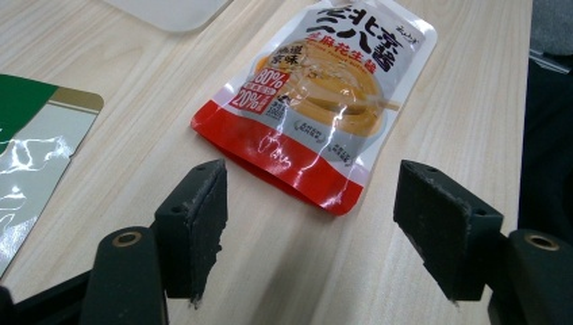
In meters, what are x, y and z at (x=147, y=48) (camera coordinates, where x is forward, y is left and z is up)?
(0.182, 0.086, 0.071)

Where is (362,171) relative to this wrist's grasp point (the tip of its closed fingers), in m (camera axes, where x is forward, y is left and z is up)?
(0.035, -0.029, 0.003)

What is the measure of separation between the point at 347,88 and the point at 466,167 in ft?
0.267

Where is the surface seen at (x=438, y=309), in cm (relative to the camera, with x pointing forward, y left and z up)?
(13.1, -6.9, -6.6)

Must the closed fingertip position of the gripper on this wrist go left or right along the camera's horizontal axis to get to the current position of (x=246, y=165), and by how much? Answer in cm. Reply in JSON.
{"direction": "left", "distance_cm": 3.0}

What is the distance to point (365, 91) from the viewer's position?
16.1 cm

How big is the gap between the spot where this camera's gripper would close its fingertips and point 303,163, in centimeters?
2.6

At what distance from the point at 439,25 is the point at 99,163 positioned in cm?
24.2

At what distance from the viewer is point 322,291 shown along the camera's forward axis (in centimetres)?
13.0

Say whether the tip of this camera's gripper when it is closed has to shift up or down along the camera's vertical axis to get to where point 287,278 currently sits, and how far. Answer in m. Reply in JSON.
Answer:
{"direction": "down", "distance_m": 0.044}

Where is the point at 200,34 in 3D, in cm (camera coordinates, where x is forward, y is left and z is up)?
(19.0, 5.6, 8.3)

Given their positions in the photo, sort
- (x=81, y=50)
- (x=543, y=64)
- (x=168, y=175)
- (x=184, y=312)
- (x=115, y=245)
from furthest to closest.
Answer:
(x=543, y=64) → (x=81, y=50) → (x=168, y=175) → (x=184, y=312) → (x=115, y=245)

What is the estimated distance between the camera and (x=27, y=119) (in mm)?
151

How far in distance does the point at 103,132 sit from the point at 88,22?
0.086m

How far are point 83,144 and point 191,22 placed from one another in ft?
0.329

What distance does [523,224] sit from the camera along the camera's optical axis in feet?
0.691

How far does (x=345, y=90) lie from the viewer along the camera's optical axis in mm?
157

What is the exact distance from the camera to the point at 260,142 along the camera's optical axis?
14.2 cm

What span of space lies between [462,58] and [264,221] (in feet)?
0.583

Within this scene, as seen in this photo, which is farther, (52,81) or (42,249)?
(52,81)

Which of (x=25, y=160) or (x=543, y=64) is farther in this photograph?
(x=543, y=64)

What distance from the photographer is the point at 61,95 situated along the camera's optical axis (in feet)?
0.527

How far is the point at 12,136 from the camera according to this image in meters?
0.145

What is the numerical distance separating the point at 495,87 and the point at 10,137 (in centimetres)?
28.3

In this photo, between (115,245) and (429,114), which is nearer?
(115,245)

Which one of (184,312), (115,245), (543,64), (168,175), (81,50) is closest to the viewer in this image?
(115,245)

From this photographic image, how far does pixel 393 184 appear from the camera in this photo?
15.6 cm
